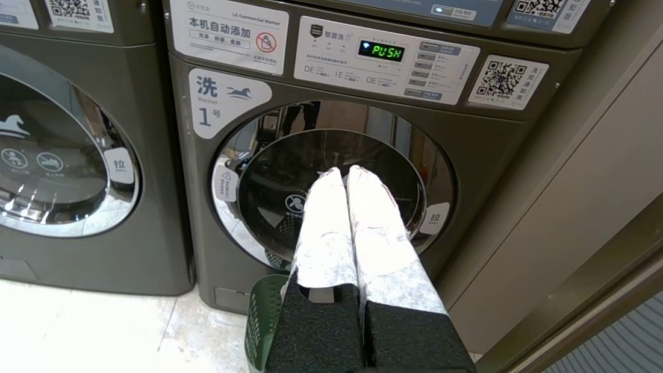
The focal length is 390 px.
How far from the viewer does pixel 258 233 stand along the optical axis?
951 mm

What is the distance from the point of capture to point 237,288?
1130 mm

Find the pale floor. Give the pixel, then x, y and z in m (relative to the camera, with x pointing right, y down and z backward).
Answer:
(46,340), at (-0.830, 0.446, -1.072)

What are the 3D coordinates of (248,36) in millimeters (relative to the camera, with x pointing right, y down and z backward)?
(-132, -237, -613)

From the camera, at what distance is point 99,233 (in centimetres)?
99.3

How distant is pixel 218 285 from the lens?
3.703 ft

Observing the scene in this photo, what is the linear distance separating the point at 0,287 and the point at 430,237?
1.307 metres

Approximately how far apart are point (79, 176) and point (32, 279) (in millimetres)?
546

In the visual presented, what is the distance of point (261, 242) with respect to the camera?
97.0 centimetres

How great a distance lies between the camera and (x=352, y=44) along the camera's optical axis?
61.2 cm

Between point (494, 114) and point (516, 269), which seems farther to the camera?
point (516, 269)

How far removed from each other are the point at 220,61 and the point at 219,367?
2.896ft

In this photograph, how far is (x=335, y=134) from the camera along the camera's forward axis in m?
0.743

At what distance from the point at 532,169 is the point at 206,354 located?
1.000m

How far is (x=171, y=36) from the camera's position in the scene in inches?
25.08

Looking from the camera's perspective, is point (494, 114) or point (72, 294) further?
point (72, 294)

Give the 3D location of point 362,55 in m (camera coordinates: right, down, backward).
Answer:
(0.047, -0.207, -0.622)

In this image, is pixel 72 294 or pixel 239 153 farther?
pixel 72 294
